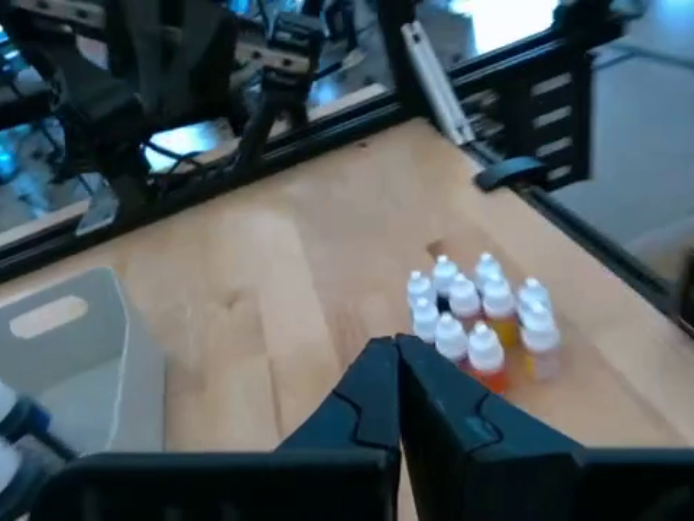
**Question:** Along the gripper's pointing direction, would the small orange bottle at (485, 349) lie beyond a 60 millimeters advance? Write 1 for yes and 0 for no.
**Answer:** 1

**Question:** sideways offset the small orange bottle at (485, 349) vs gripper
Measure in millimetres. Reply in plain English.
**Answer:** I need to move sideways to line up with the small orange bottle at (485, 349), and the move is 59 millimeters to the right.

**Question:** I'm the arm. In my wrist camera, how far is the small orange bottle at (485, 349) above or below where I'm pointing in millimetres? Reply in plain English.
**Answer:** Viewed through the wrist-mounted camera, the small orange bottle at (485, 349) is displaced vertically from the gripper's boresight by 64 millimeters down.

